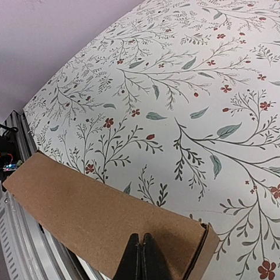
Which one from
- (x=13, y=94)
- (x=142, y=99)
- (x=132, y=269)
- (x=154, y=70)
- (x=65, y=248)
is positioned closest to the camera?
(x=132, y=269)

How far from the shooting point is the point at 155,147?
242 mm

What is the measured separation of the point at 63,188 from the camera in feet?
0.45

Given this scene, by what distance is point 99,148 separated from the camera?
0.28 m

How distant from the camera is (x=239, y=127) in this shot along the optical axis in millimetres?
205

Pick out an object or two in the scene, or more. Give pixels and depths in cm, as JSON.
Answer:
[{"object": "box", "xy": [97, 213], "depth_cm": 11.8}]

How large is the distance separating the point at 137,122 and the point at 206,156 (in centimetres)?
11.1

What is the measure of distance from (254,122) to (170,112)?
110mm

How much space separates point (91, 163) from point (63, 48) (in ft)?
1.50

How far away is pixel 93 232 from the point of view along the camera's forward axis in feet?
0.36

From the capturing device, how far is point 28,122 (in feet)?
1.46

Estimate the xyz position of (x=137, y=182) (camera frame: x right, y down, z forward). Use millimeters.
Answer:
(-3, 50, 227)

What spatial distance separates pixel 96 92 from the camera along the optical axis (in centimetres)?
36.7

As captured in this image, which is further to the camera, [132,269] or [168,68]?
[168,68]

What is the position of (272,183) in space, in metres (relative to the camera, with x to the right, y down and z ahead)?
(0.128, 0.042, 0.159)

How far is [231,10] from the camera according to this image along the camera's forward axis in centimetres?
33.7

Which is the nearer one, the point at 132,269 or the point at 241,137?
the point at 132,269

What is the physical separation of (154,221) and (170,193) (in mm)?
104
